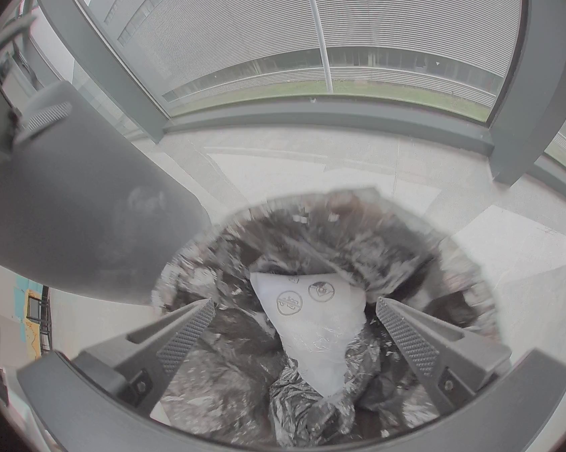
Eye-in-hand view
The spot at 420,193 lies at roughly 11.9 inches from the camera.
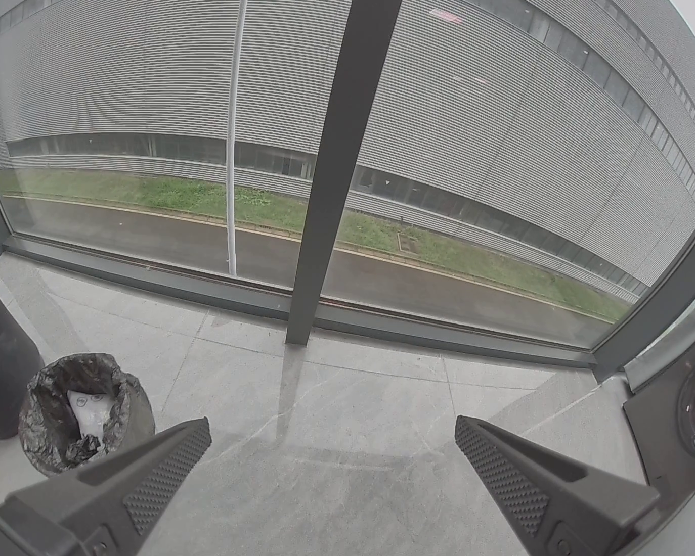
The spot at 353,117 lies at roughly 15.0 inches from the camera.
